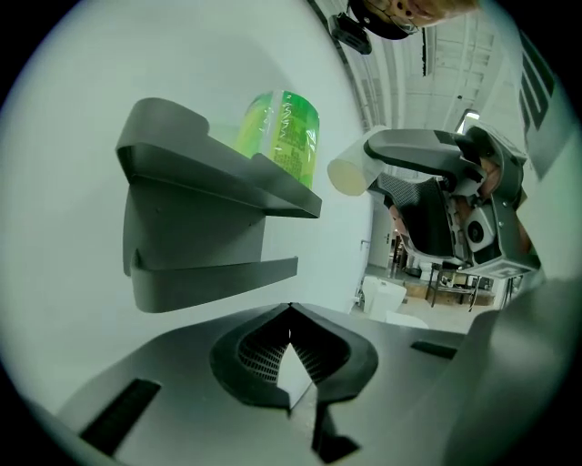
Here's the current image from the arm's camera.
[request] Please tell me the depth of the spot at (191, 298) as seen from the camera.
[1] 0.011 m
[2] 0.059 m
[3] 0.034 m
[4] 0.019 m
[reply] [2] 0.059 m
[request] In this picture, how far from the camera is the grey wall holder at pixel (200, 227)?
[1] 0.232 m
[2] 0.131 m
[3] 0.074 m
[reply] [2] 0.131 m
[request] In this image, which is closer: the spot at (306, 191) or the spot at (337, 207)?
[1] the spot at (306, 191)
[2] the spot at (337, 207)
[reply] [1] the spot at (306, 191)
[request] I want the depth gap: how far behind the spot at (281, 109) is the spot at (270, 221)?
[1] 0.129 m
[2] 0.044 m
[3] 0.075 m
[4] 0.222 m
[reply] [1] 0.129 m
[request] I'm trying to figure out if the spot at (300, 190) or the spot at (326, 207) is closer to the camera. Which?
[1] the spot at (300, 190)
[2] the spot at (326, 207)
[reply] [1] the spot at (300, 190)
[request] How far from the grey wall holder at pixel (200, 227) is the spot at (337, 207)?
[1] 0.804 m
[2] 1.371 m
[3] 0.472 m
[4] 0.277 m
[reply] [3] 0.472 m
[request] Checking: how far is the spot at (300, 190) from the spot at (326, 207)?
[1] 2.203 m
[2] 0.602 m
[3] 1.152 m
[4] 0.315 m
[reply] [4] 0.315 m
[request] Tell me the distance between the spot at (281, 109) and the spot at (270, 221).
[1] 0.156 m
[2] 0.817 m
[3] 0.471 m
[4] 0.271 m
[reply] [1] 0.156 m
